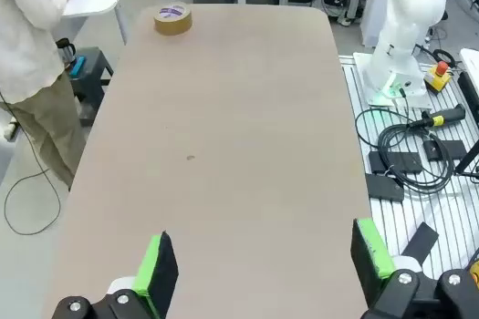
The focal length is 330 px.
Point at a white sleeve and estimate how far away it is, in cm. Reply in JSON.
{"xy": [42, 3], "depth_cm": 75.8}
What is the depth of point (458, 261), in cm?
64.1
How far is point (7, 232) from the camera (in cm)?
147.0
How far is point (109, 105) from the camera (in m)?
0.759
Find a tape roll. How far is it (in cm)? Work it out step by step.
Location: (173, 19)
Edge pixels: (154, 19), (192, 19)
Apparent size = 192 − 154 = 38 px
True size ≈ 10.8 cm
Distance from the camera = focal length × true size / apparent size = 330 × 10.8 / 38 = 93.8 cm
